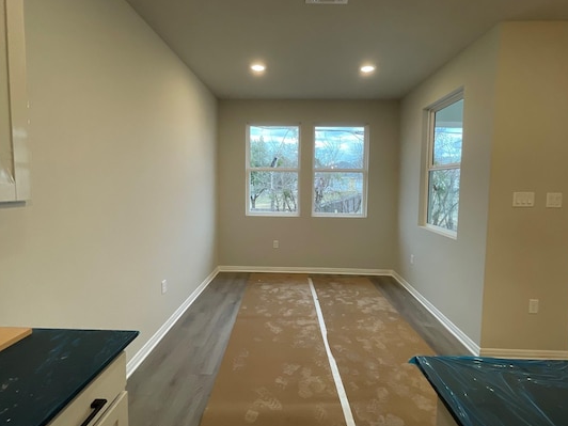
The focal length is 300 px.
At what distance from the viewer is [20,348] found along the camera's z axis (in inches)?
42.0

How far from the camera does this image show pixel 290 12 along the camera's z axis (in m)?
2.19

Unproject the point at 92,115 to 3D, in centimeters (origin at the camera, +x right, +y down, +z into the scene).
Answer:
(-114, -58, 181)

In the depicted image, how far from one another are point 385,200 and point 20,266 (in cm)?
436

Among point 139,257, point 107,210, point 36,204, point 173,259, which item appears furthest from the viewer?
point 173,259

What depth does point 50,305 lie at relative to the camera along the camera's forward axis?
156 centimetres

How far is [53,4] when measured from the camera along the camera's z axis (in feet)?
4.87

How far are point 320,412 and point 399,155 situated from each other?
3743 mm

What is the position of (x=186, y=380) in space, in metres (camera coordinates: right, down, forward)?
(-0.69, 1.19, 2.22)

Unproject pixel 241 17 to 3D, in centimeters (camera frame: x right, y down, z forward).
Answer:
(-32, -149, 227)

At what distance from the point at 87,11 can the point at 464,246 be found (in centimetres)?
335

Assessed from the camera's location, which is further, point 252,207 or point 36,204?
point 252,207

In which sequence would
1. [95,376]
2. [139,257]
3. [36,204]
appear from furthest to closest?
[139,257] → [36,204] → [95,376]

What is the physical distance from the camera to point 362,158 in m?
4.78

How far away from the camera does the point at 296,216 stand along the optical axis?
4.82 m

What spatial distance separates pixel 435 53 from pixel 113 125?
291 centimetres

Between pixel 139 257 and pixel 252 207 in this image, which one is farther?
pixel 252 207

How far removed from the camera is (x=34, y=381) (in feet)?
2.96

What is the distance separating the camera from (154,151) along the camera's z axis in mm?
2590

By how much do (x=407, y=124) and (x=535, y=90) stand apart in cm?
197

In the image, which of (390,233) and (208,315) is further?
(390,233)

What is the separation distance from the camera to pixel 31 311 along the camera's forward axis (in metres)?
1.45

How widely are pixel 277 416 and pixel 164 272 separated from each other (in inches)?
63.4
